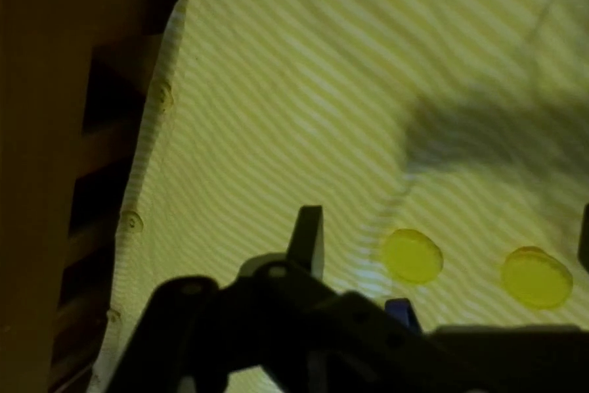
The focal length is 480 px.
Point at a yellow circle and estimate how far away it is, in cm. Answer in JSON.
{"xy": [536, 280], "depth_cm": 22.8}
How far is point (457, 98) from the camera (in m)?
0.21
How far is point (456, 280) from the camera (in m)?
0.25
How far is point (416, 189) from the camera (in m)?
0.24
